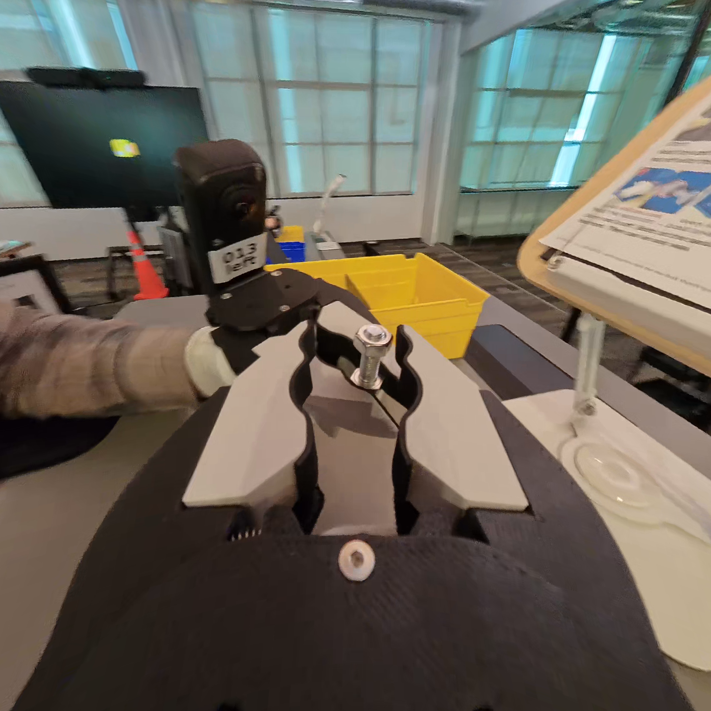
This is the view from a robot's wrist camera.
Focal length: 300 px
### What is the depth value of the dark monitor at [100, 146]?
about 274 centimetres

### What is the depth value of the orange cone at [144, 269]?
about 323 centimetres

### What is the depth value of the spot at [314, 365]?
about 16 centimetres

### What is the depth value of the bolt at [369, 365]?
about 15 centimetres

### What is the depth value of the spot at [99, 302]?
about 322 centimetres

### What is the depth value of the nut at [372, 340]?
about 14 centimetres

### Depth to the spot at [187, 5], please.
about 338 centimetres

